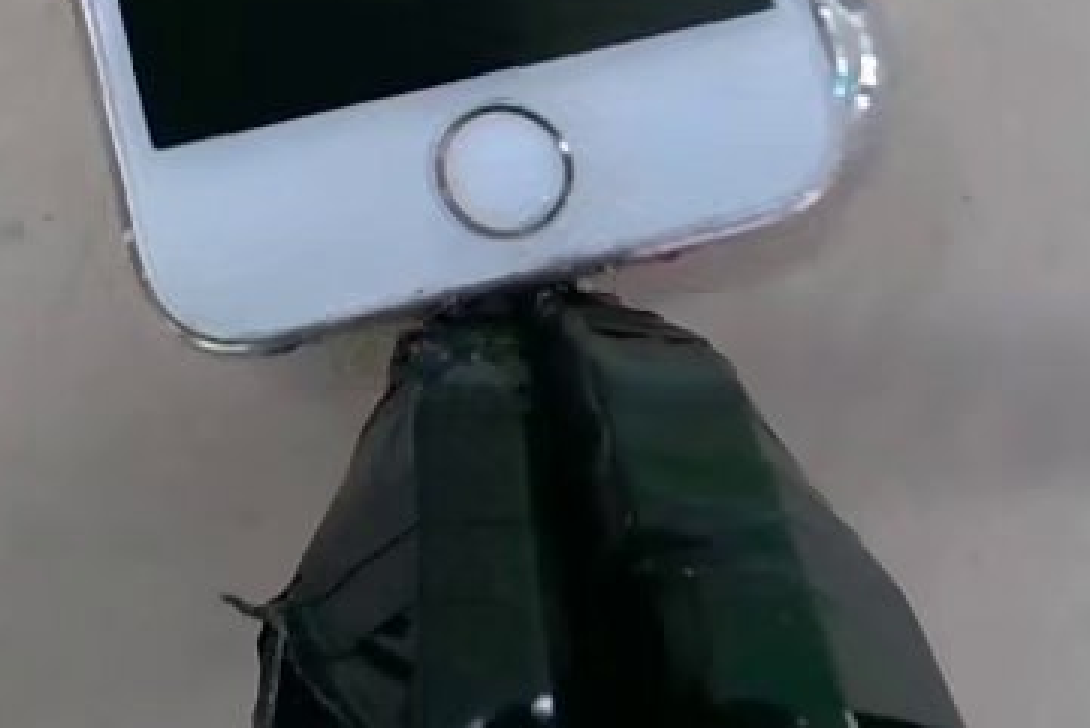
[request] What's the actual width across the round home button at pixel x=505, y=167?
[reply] 11mm.
